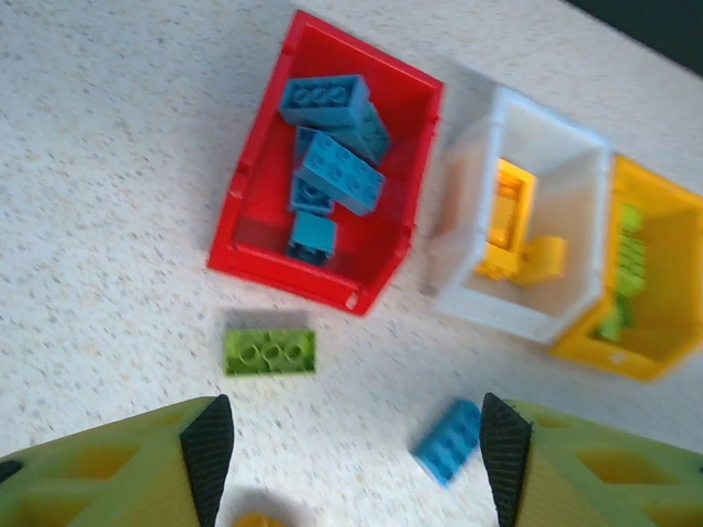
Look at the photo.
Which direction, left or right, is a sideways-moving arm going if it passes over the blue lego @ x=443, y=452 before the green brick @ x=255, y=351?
left
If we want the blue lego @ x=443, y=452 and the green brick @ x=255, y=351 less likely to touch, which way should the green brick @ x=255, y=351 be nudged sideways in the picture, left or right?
left
